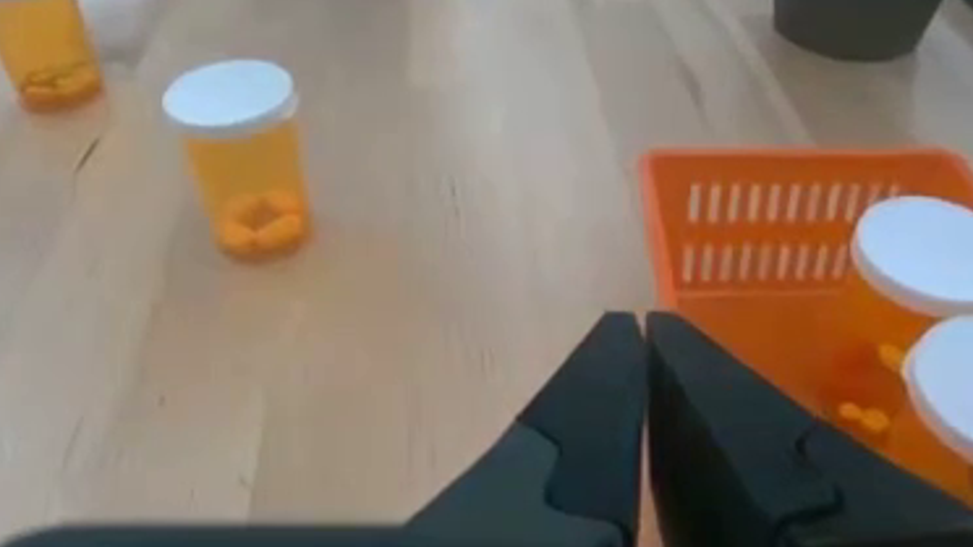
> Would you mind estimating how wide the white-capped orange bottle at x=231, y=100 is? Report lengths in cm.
3.8 centimetres or so.
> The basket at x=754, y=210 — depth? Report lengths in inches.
That's 12.0 inches.
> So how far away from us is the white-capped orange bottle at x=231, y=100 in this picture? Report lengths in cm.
I'd say 30.1 centimetres.
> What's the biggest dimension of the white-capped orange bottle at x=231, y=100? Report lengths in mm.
Somewhere around 74 millimetres.
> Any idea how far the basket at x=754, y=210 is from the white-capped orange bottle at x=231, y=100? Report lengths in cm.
Estimated: 19.0 centimetres.
